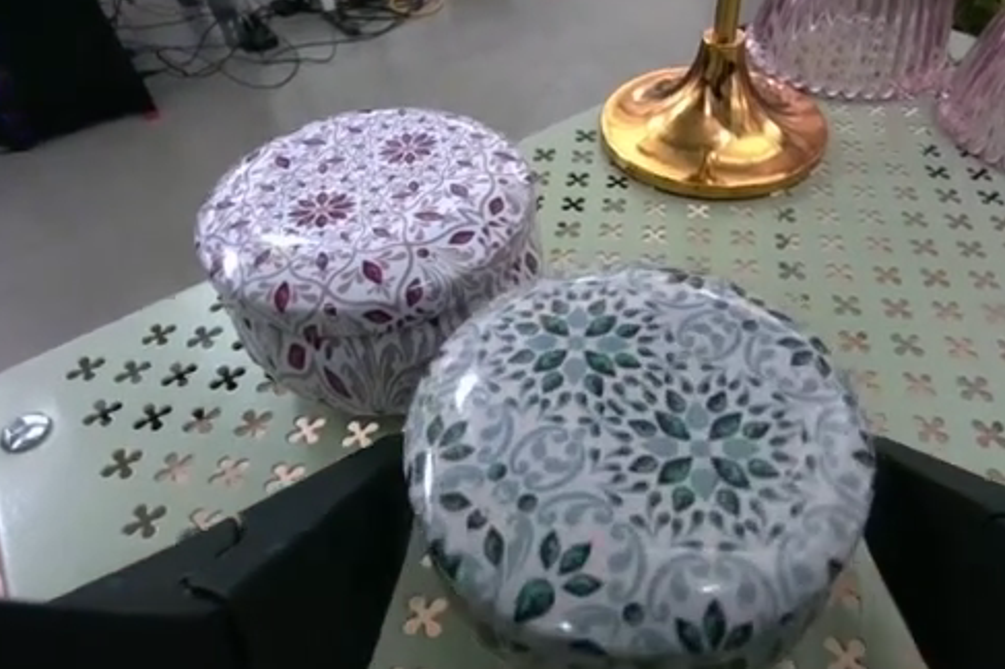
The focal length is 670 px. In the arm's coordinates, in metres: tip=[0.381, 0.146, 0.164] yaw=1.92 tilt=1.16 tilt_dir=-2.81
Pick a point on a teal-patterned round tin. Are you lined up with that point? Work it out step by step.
Teal-patterned round tin: pixel (646, 465)
Where the gripper would land if lowered vertically: (639, 464)
Offset right in the image ≈ -0.002 m
Offset up in the image ≈ -0.018 m
Image right, in the arm's axes = (cos(yaw), sin(yaw)) = (cos(1.92), sin(1.92)) = (-0.342, 0.940)
Image up, in the arm's axes = (-sin(yaw), cos(yaw)) = (-0.940, -0.342)
Move = offset right × image right + offset up × image up = -0.002 × (-0.342, 0.940) + (-0.018) × (-0.940, -0.342) = (0.018, 0.004) m
New position = tip + move = (0.381, 0.146) + (0.018, 0.004) = (0.399, 0.150) m
Distance to move = √(0.018² + 0.004²) = 0.018 m
Lined up (within 0.02 m)? 0.018 < 0.02, so yes
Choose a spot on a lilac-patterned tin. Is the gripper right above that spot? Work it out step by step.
Lilac-patterned tin: pixel (368, 230)
Where the gripper would land if lowered vertically: (639, 464)
Offset right in the image ≈ -0.047 m
Offset up in the image ≈ 0.029 m
Image right, in the arm's axes = (cos(yaw), sin(yaw)) = (cos(1.92), sin(1.92)) = (-0.342, 0.940)
Image up, in the arm's axes = (-sin(yaw), cos(yaw)) = (-0.940, -0.342)
Move = offset right × image right + offset up × image up = -0.047 × (-0.342, 0.940) + 0.029 × (-0.940, -0.342) = (-0.011, -0.054) m
New position = tip + move = (0.381, 0.146) + (-0.011, -0.054) = (0.370, 0.092) m
Distance to move = √((-0.011)² + (-0.054)²) = 0.055 m
Lined up (within 0.02 m)? 0.055 ≥ 0.02, so no
